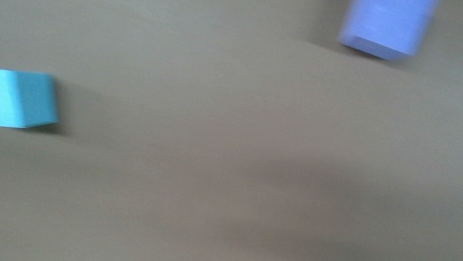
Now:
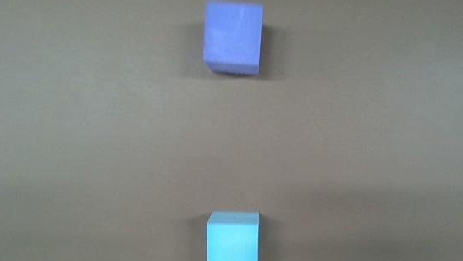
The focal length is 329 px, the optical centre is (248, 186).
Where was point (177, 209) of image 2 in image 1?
[262, 178]
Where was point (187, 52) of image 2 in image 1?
[324, 17]
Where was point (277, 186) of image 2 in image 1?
[369, 180]
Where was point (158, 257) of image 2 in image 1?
[229, 219]
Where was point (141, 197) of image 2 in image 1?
[230, 156]
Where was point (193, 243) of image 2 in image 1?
[268, 215]
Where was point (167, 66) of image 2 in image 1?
[298, 26]
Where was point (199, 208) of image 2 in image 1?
[285, 182]
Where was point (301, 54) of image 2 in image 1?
[442, 51]
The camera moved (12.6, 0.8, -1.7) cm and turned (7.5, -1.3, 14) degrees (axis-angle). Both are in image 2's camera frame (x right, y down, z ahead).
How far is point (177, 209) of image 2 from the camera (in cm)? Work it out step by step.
Match in image 1: (262, 178)
Lens distortion: small
With the camera's turn undone = (262, 178) rotated by (-7.5, 1.3, -14) degrees = (272, 217)
Disparity in x = 272 - 177 = 95 px
Pixels from centre = 272 - 248 = 24 px
Depth = (focal length × move right - pixels from centre × move ahead) / disparity = (329 × 12.6 - 24 × (-1.7)) / 95 = (4145.4 - (-40.8)) / 95 = 4186.2 / 95 = 44.1 cm
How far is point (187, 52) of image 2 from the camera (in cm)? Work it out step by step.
Match in image 1: (324, 17)
Lens distortion: small
With the camera's turn undone = (324, 17) rotated by (-7.5, 1.3, -14) degrees = (291, 54)
Disparity in x = 291 - 187 = 104 px
Pixels from centre = 291 - 248 = 43 px
Depth = (focal length × move right - pixels from centre × move ahead) / disparity = (329 × 12.6 - 43 × (-1.7)) / 104 = (4145.4 - (-73.1)) / 104 = 4218.5 / 104 = 40.6 cm
